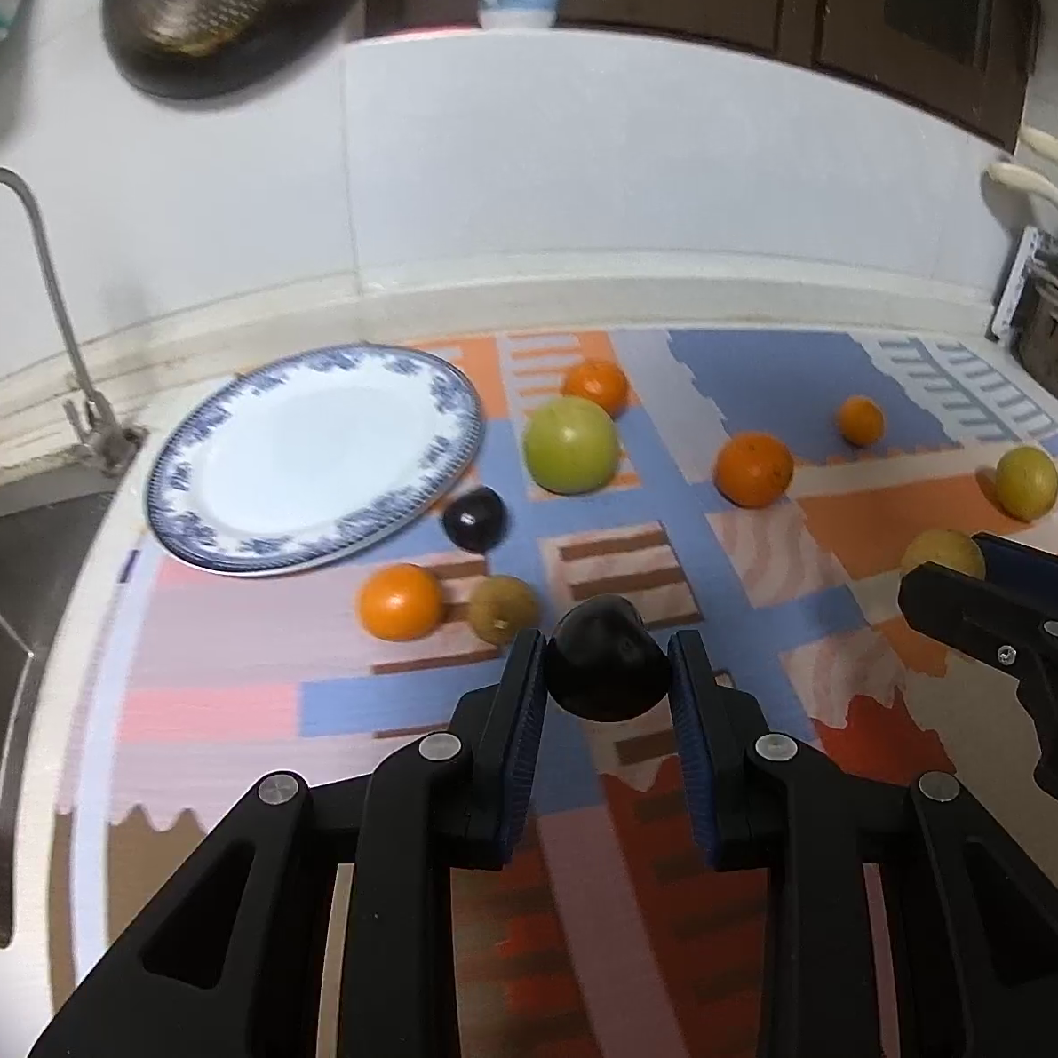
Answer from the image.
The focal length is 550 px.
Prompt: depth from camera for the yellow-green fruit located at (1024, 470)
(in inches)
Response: 10.8 inches

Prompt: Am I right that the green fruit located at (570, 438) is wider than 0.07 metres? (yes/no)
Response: no

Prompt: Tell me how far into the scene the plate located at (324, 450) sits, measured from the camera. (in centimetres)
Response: 29.0 centimetres

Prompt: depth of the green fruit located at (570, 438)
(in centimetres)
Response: 25.9 centimetres

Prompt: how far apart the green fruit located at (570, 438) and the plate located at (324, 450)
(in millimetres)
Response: 152 millimetres

